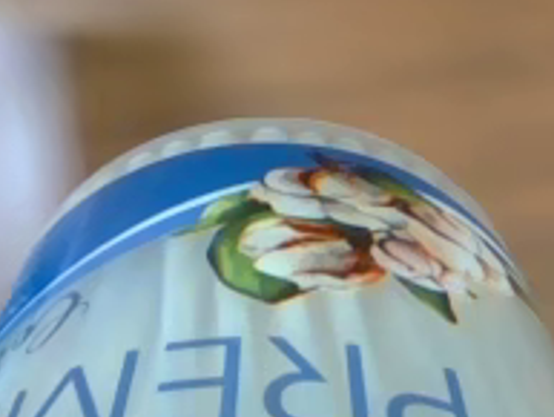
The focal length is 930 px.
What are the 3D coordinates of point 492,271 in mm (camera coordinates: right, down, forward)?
(22, 7, 96)

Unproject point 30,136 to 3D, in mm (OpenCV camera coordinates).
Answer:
(-83, -24, 316)

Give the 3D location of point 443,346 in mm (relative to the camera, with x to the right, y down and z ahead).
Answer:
(14, 12, 77)

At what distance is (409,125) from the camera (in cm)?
30.7

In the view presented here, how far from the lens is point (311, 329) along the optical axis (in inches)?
2.95

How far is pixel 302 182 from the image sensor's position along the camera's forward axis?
97 mm

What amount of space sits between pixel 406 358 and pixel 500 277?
0.088 ft

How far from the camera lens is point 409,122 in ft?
1.008

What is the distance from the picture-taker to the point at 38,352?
80mm

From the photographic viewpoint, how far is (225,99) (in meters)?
0.322

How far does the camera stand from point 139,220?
9.4 centimetres

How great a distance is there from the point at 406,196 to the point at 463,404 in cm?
3.2

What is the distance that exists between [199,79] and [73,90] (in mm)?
47

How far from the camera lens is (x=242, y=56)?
321 millimetres

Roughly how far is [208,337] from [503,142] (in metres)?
0.241

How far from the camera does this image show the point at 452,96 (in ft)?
0.998
